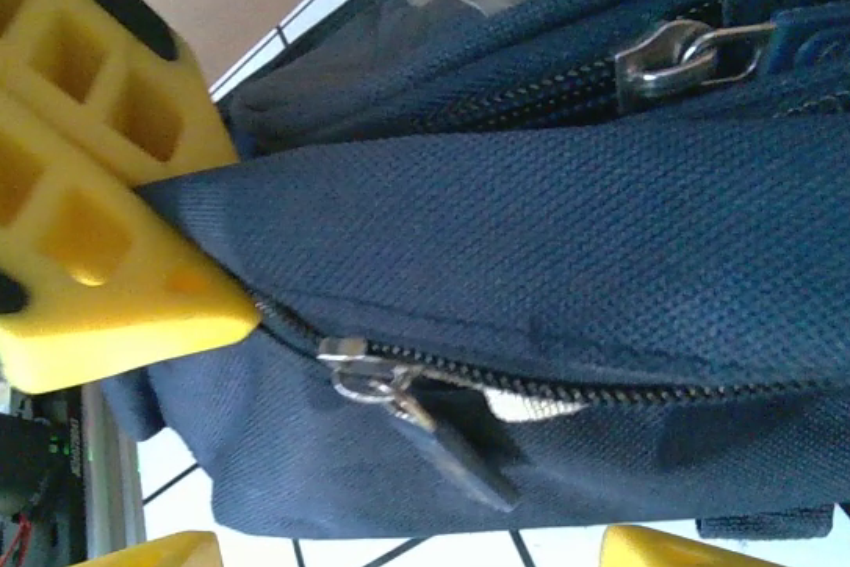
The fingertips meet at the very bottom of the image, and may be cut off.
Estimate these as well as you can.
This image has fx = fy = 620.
| left-right and up-down from the gripper's centerline to the metal zipper slider near [368, 379] | 0.6 cm to the left / 2.9 cm up |
